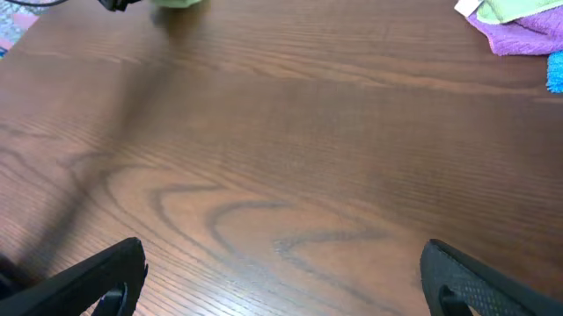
1. What's the sideways correction so the jaws line up with the cloth near 513,39? Measure in centimeters. Roughly is fine. Don't use digits.
Right twenty-six centimetres
2. how much further does the gripper need to advance to be level with the cloth near 513,39
Measure in centimeters. Roughly is fine. Don't use digits.
Twenty-seven centimetres
3. Give the vertical distance between the gripper's pointing direction and the cloth near 513,39 in the hand-mounted camera view. Measure in centimeters. Roughly is fine. Don't use digits.
Up six centimetres
